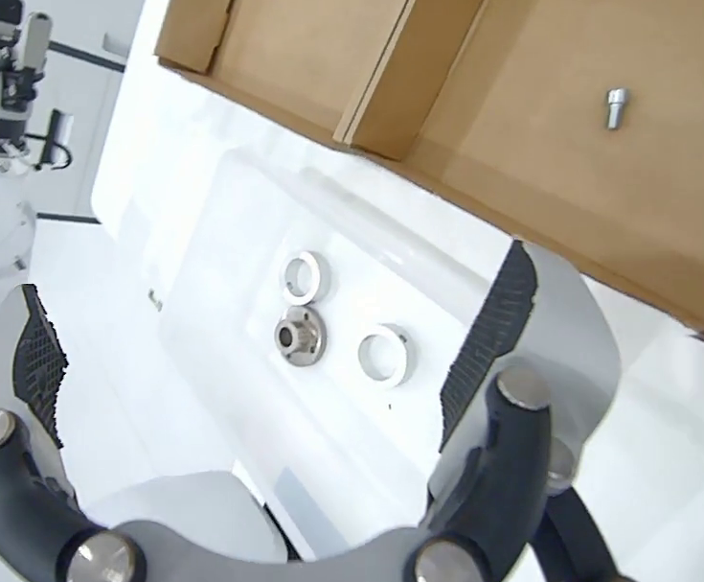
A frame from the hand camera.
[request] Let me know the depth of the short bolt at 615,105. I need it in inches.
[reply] Roughly 11 inches from the viewpoint.
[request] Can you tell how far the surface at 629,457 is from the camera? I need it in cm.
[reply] The surface at 629,457 sits about 28 centimetres away.
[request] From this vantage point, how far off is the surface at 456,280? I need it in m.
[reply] It's about 0.34 metres away.
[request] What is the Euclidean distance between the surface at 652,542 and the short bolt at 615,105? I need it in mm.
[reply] My estimate is 243 millimetres.
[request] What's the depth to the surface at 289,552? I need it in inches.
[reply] Maybe 21 inches.
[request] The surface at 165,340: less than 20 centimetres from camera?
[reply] No.
